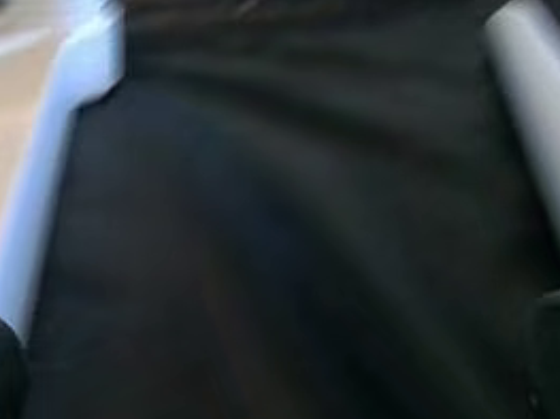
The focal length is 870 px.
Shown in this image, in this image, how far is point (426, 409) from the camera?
20.7 cm

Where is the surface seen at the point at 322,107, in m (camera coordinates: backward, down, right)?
(-0.413, -0.048, 0.019)

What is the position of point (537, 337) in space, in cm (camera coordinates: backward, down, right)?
(-9.5, 1.4, 2.8)

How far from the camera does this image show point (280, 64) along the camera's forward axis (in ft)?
1.545

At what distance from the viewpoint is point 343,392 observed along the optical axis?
21.6 cm

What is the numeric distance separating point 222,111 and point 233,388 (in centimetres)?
21.8

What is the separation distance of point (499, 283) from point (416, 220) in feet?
0.158

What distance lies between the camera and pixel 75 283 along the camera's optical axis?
0.882 feet

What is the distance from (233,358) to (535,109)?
6.81 inches

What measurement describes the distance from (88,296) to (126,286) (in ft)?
0.042

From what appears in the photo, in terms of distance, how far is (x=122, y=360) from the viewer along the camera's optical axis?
0.233 meters

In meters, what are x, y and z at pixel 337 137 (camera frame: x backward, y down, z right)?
(-0.380, -0.031, 0.024)

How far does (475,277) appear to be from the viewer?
270 mm

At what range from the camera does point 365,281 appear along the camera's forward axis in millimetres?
265

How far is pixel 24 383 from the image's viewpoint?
9.7 cm

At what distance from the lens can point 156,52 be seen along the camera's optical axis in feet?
1.635

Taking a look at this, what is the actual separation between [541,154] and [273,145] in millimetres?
114

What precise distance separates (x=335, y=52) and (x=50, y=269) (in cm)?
25.7
